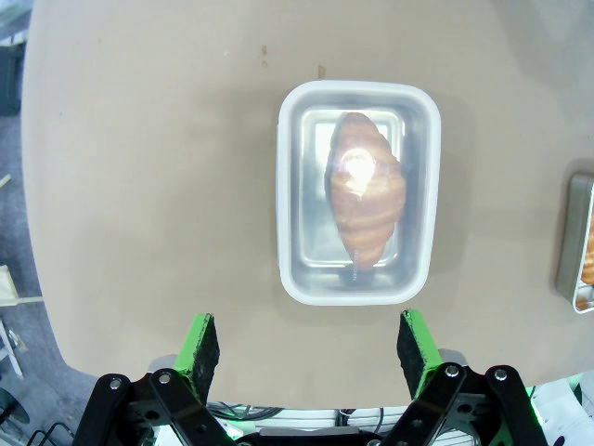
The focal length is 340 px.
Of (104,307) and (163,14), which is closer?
(163,14)

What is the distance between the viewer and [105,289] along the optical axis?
0.367 metres

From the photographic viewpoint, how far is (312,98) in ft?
0.936

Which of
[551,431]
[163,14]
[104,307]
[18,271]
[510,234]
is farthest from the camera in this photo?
[18,271]

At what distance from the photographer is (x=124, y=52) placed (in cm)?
29.0

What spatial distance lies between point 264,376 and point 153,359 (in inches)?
5.85

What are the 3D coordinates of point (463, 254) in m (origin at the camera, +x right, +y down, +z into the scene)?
(0.185, 0.029, 0.342)

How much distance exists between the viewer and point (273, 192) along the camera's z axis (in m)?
0.329

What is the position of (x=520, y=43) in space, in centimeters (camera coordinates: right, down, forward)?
(24.6, -20.4, 27.2)

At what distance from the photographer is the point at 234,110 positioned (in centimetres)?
30.7

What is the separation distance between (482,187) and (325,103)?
0.187 meters

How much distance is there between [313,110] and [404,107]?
0.085 metres

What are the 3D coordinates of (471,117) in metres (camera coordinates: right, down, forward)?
(0.179, -0.113, 0.300)

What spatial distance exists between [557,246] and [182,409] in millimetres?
445

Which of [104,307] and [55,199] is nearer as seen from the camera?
[55,199]

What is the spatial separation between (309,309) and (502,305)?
0.244 meters

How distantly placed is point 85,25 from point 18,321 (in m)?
1.912

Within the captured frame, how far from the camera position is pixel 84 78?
0.297 m

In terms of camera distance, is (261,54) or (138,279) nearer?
(261,54)

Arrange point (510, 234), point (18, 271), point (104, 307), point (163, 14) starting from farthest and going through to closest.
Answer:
point (18, 271)
point (104, 307)
point (510, 234)
point (163, 14)

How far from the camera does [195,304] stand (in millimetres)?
366

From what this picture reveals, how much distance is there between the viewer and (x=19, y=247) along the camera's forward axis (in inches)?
49.00

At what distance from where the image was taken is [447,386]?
0.082 metres
